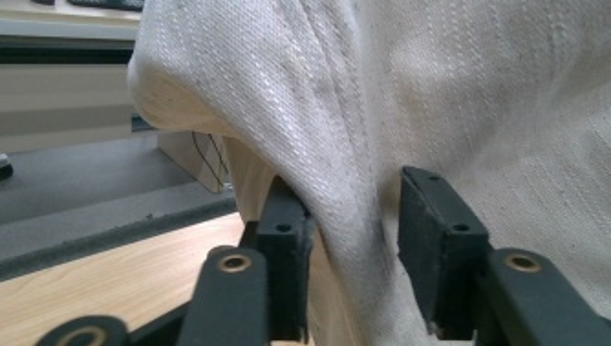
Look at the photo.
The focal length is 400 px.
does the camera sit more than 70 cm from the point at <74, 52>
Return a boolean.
True

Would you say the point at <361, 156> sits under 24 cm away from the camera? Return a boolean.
True

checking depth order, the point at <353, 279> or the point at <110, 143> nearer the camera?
point at <353, 279>

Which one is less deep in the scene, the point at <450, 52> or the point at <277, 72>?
point at <277, 72>

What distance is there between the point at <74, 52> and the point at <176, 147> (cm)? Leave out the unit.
106.1

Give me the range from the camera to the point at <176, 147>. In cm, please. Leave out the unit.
201.7

